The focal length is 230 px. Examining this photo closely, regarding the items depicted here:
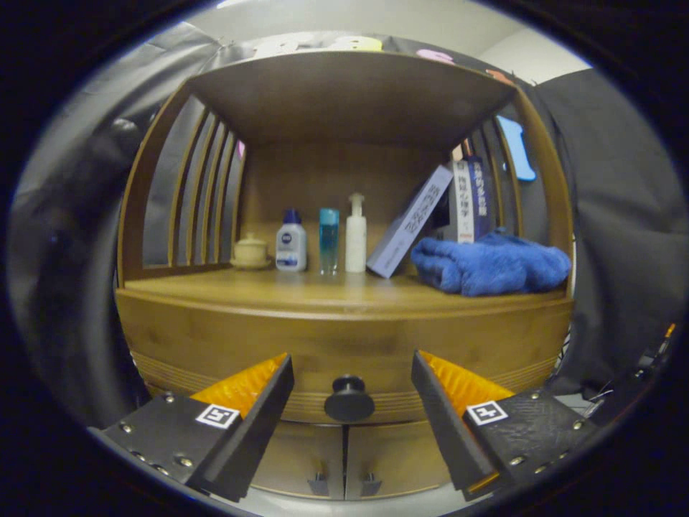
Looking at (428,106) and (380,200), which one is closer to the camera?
(428,106)

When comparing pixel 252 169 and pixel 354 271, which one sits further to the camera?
pixel 252 169

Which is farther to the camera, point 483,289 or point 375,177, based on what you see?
point 375,177

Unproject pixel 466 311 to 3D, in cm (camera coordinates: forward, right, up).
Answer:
(17.8, 10.4, -5.2)

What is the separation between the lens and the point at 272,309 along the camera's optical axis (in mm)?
179

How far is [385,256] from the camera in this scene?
1.227 ft

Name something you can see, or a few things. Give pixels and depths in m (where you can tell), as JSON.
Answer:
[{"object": "countertop", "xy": [321, 287]}, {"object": "small lidded jar", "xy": [250, 253], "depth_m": 0.445}, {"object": "round dark knob", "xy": [349, 399], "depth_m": 0.140}, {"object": "blue towel", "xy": [490, 263], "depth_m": 0.197}]

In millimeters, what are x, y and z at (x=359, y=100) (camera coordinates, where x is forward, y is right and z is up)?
(348, 23, 343)

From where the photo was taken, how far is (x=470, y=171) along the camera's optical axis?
1.204 feet

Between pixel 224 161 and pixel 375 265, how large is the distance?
1.343 feet

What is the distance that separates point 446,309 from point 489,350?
7.3cm

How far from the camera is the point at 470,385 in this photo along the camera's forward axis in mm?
89

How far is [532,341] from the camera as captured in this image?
0.589 feet

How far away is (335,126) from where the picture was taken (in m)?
0.453

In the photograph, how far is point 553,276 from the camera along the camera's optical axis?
7.10 inches

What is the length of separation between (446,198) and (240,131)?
0.495 meters

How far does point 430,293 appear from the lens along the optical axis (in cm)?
23.8

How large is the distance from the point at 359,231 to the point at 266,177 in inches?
11.66
